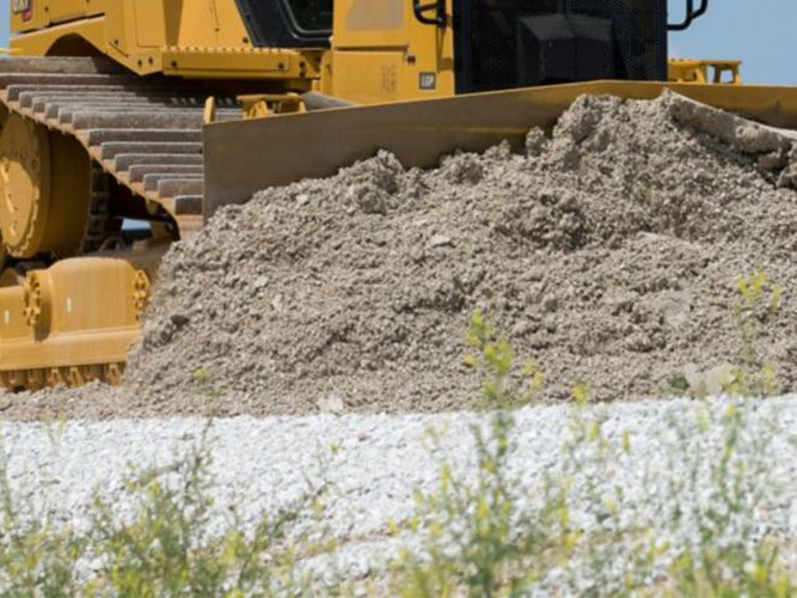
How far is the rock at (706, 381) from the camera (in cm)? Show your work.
Edge pixels: (682, 376), (737, 374)
Actual size: about 20.3 cm
Size in pixels = sqrt((737 - 682)^2 + (376 - 374)^2) = 55 px
Focal length: about 4310 px
Distance = focal length * actual size / size in pixels = 4310 * 20.3 / 55 = 1590.8 cm
